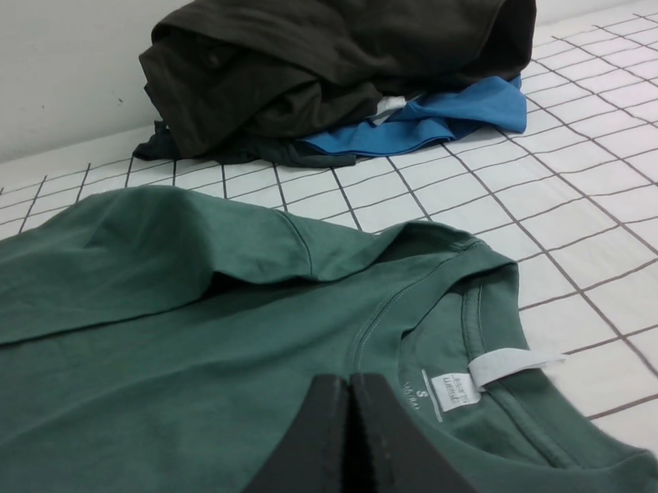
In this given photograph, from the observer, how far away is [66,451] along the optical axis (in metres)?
0.340

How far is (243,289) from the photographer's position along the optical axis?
431mm

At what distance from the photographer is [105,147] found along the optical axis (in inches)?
28.45

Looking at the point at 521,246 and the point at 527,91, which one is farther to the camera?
the point at 527,91

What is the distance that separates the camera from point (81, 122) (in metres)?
0.744

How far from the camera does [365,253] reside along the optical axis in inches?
16.60

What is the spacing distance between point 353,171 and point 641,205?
0.752ft

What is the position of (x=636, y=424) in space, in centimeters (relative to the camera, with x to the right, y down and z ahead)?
(13.5, 7.8, 27.7)

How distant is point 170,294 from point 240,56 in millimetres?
244

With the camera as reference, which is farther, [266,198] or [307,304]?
[266,198]

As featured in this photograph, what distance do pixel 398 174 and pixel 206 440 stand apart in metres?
0.279

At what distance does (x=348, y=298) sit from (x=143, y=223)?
0.550 feet

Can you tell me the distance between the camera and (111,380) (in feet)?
1.251

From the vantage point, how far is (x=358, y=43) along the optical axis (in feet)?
1.834

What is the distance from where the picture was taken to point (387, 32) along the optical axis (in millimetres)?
545

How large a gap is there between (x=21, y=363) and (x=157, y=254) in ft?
0.368

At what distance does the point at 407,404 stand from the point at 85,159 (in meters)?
0.528

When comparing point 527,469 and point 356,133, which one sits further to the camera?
point 356,133

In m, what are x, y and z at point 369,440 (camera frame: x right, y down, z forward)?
(0.006, 0.028, 0.089)

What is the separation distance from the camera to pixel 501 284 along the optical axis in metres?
0.373

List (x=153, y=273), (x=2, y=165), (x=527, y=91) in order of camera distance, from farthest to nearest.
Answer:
(x=2, y=165) → (x=527, y=91) → (x=153, y=273)

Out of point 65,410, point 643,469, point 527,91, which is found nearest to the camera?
point 643,469

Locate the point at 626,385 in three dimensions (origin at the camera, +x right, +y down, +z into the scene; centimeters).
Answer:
(13.9, 6.5, 29.5)
